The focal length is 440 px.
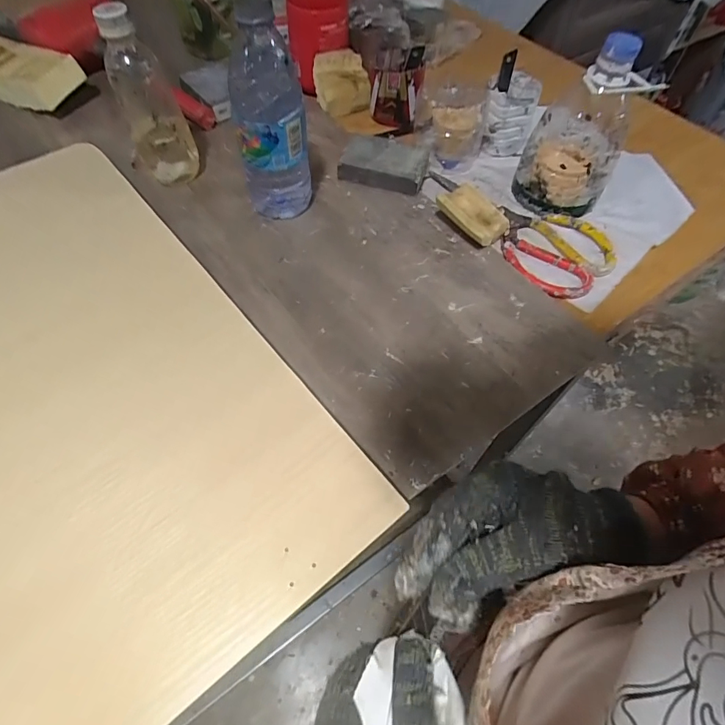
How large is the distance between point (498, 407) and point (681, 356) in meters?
1.400

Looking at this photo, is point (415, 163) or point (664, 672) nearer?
point (664, 672)

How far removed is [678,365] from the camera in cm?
140.4

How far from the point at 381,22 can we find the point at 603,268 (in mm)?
439

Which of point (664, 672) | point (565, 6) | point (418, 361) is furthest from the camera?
point (565, 6)

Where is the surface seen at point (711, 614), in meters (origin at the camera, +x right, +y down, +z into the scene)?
(0.139, 0.101, 0.175)

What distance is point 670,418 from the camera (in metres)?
1.321

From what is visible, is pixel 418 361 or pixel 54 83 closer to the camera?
pixel 418 361

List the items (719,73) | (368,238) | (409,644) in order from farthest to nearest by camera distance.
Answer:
1. (719,73)
2. (368,238)
3. (409,644)

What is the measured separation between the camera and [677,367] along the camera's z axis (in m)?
1.396

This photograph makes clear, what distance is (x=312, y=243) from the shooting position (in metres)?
0.470

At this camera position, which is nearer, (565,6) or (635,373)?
(565,6)

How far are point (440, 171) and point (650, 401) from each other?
3.838 ft

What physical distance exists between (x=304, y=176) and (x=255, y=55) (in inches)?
4.63

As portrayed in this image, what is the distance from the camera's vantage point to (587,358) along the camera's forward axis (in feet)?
1.313

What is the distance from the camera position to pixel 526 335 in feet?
1.355

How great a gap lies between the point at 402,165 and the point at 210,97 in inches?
10.69

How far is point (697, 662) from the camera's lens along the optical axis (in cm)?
16.6

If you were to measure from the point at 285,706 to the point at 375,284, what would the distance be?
0.972m

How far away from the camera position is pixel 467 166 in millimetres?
563

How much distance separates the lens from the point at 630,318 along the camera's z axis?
44.8 centimetres

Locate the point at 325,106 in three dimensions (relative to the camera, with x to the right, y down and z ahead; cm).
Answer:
(-5.1, -35.1, 60.0)

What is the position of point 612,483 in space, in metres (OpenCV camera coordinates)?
(0.694, 0.335, 1.216)
